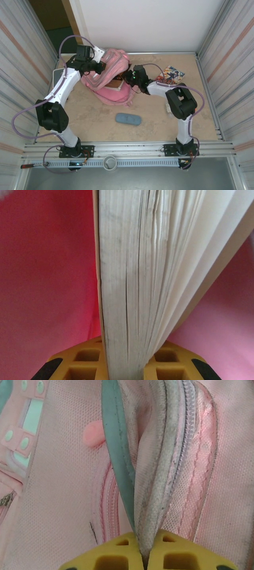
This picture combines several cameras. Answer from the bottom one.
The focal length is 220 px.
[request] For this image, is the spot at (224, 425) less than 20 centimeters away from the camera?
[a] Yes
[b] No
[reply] a
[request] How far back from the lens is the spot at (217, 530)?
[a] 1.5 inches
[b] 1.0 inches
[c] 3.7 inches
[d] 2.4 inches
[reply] c
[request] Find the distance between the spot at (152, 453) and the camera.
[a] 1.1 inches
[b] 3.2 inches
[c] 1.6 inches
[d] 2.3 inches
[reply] b
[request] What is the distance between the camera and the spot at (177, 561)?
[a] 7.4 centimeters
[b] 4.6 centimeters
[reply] a
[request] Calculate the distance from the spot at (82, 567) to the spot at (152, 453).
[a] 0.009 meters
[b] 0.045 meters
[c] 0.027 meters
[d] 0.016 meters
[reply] b
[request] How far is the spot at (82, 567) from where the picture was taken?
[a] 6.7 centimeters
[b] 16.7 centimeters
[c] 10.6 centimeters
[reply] a
